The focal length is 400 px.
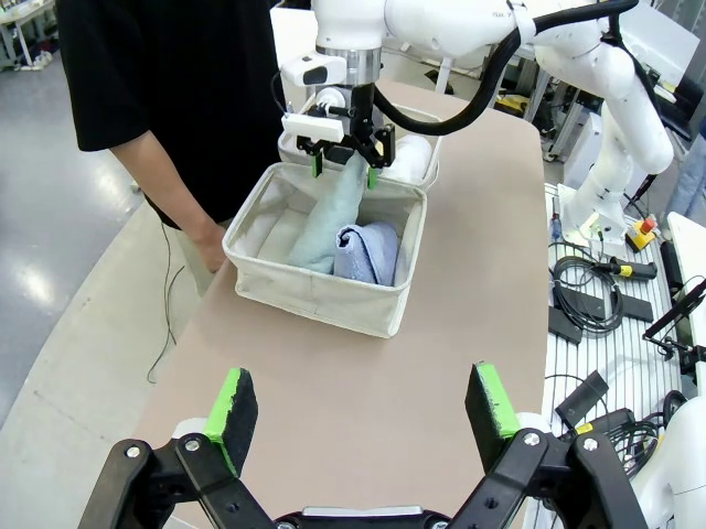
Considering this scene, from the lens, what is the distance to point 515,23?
38.7cm

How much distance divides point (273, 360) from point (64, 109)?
316.6 centimetres

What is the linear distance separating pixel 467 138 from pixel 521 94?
187.3cm

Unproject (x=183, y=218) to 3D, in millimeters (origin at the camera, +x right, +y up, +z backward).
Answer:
(-310, 93, -692)

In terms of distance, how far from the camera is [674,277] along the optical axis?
3.062 feet

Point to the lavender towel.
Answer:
[366,255]

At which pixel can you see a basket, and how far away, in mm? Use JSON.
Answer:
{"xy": [316, 297], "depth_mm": 589}

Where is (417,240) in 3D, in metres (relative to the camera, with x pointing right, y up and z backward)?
(0.096, 0.041, -0.581)

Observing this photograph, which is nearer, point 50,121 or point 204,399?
point 204,399

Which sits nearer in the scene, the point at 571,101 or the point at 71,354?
the point at 71,354

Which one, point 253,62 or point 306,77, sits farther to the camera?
point 253,62

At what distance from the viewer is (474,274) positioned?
72.3cm

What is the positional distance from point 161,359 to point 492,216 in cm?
132.3

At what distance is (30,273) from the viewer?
1609 millimetres

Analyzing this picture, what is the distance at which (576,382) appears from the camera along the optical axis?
0.766 meters

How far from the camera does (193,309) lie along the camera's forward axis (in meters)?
1.595

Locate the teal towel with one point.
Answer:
(331,219)

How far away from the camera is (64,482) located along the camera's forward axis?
109.0 cm

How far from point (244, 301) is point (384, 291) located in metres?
0.254

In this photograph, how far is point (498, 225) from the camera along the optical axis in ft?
2.628
